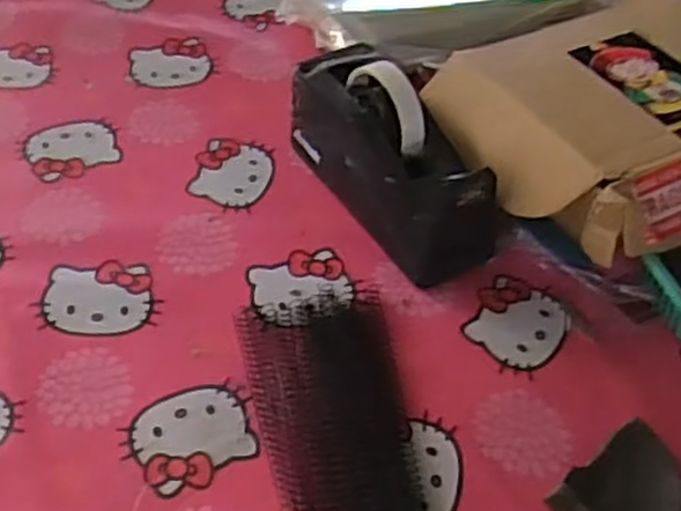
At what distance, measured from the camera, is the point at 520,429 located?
1.972 feet

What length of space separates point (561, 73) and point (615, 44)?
3.37 inches

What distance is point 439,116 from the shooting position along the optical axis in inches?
29.02

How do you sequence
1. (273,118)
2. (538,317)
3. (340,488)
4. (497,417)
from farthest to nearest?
(273,118), (538,317), (497,417), (340,488)

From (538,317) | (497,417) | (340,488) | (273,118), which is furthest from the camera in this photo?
(273,118)

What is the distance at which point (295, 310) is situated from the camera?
0.659 meters

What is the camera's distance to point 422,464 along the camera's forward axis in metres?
0.582

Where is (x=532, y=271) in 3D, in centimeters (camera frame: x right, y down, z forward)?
(15.2, 1.2, 69.1)

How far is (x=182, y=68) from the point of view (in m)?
0.862

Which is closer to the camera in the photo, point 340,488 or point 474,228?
point 340,488

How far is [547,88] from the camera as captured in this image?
2.371 ft

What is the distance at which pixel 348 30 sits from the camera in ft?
2.659

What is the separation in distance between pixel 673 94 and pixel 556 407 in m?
0.294

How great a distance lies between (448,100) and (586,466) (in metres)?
0.329

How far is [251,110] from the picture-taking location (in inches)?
32.36

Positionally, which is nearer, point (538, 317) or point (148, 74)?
point (538, 317)

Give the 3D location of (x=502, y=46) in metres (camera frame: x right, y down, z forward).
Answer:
(0.144, -0.186, 0.778)

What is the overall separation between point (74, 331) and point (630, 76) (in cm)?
50.2

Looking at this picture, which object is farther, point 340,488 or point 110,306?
point 110,306

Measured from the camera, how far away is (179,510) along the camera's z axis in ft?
1.800

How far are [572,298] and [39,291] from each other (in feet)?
1.343

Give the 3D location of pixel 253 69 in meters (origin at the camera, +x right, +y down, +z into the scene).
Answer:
(-0.087, -0.185, 0.867)

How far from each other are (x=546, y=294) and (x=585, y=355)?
0.061m
